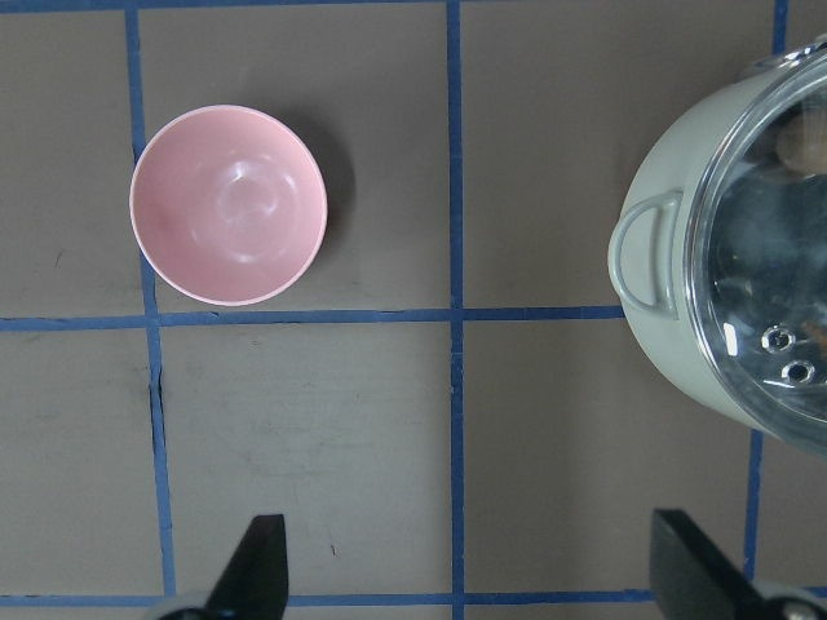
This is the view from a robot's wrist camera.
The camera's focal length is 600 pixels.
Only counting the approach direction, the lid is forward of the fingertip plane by twenty-seven centimetres.
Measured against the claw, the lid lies right.
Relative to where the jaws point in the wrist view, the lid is eight centimetres up.
